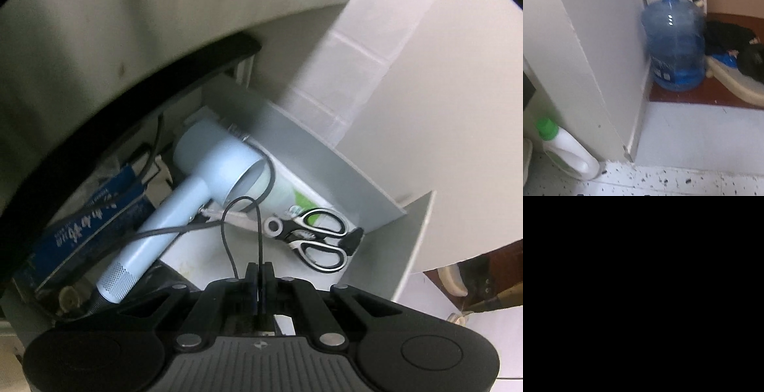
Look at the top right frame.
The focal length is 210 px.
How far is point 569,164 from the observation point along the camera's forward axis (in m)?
0.619

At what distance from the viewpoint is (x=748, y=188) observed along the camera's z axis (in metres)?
0.581

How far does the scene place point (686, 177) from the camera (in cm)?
64.4

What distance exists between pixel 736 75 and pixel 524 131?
906 mm

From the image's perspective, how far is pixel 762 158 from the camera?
0.645 meters

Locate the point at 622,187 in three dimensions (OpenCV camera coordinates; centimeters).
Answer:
(-6.6, 28.6, 65.1)

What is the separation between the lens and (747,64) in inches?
35.50

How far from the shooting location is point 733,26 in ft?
3.633

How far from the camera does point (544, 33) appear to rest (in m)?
0.384

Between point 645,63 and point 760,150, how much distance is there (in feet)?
1.853

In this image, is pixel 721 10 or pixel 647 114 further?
pixel 721 10

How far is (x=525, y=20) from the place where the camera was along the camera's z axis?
1.193 ft

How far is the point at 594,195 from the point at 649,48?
2.014ft

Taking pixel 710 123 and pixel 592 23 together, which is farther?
pixel 710 123

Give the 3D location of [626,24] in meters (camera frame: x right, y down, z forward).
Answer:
(-0.049, -0.240, 0.672)

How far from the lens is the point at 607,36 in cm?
52.4

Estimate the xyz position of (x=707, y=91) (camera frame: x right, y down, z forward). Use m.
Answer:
(0.277, -0.038, 0.910)

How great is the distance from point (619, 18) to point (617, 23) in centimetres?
2.9

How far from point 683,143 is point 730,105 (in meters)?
0.275

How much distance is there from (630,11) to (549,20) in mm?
412

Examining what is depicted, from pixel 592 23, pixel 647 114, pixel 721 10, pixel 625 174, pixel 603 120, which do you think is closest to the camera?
pixel 592 23

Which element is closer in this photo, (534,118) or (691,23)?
(534,118)

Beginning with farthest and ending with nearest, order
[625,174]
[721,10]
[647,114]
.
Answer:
[721,10] → [647,114] → [625,174]
